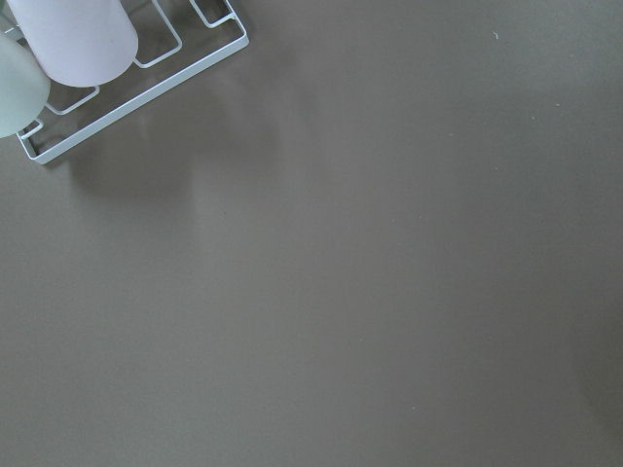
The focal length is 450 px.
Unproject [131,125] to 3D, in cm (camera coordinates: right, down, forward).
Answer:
(-16.6, -10.3, 41.9)

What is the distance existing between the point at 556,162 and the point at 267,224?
0.846 feet

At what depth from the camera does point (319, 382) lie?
0.376 metres

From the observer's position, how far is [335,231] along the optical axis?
1.294ft

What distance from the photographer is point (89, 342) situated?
390 millimetres

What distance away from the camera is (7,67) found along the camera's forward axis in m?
0.303

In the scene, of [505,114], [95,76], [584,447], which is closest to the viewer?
[95,76]

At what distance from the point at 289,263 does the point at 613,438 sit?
296mm

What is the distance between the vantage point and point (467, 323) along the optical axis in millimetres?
377

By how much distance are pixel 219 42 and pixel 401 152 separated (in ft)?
0.655

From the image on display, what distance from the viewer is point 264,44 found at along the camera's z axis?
425mm

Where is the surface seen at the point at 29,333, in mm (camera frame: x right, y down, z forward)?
(-246, 85, 394)

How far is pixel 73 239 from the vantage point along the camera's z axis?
0.404m

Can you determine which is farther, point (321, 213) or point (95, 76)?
point (321, 213)

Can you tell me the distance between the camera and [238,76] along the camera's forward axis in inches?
16.58

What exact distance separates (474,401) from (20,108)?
41.0 centimetres

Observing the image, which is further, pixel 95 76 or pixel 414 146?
pixel 414 146

